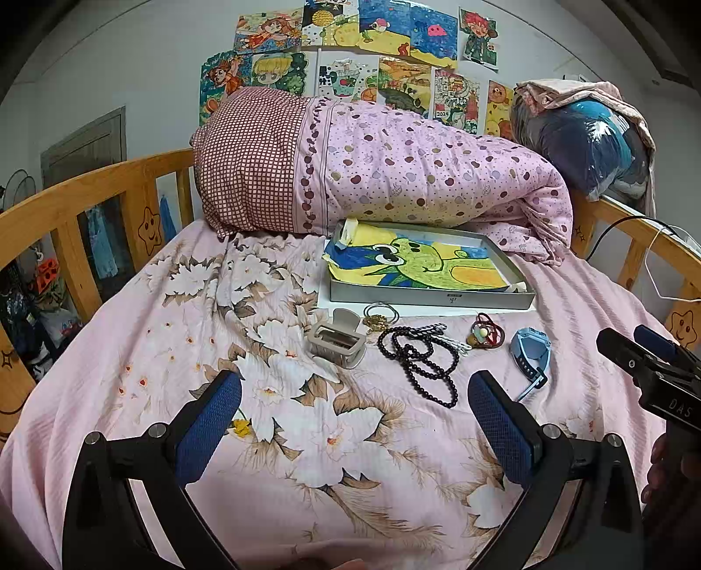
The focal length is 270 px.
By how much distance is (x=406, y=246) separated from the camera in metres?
0.553

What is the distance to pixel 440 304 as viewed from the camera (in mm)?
385

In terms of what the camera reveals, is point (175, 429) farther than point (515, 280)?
No

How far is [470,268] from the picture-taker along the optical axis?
501 millimetres

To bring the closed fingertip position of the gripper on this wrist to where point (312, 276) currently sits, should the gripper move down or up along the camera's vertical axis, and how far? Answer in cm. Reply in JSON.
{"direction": "up", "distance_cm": 6.6}

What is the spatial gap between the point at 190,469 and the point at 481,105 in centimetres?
156.8

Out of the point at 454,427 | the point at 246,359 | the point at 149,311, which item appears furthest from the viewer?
the point at 149,311

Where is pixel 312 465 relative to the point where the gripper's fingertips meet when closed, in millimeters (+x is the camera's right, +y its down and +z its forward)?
(-31, 101, 51)

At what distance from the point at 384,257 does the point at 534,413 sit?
0.375 meters

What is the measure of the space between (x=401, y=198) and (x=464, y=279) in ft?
0.652

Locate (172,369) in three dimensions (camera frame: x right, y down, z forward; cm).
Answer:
(-19.6, 8.1, 24.0)

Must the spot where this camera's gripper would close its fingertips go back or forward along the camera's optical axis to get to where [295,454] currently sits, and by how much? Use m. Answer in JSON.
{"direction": "forward", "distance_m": 0.060}

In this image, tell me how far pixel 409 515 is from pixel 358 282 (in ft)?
1.116

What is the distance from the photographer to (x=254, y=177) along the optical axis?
479mm

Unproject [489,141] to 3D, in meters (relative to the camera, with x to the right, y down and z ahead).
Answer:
(0.353, -0.396, 0.545)

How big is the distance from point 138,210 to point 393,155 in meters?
0.523

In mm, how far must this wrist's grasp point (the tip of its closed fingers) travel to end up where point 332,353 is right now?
154

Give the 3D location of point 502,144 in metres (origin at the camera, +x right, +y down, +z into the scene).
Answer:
(0.384, -0.386, 0.529)

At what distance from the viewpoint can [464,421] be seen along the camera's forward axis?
22.3 cm

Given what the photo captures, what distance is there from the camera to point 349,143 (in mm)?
507

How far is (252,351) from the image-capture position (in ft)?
0.904

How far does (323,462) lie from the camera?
0.609ft

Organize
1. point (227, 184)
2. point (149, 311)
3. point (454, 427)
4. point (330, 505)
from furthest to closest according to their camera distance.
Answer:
point (227, 184), point (149, 311), point (454, 427), point (330, 505)

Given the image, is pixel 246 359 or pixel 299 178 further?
pixel 299 178

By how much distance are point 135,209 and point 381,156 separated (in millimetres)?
498

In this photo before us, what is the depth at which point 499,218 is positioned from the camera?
22.95 inches

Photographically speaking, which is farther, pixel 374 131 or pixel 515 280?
pixel 374 131
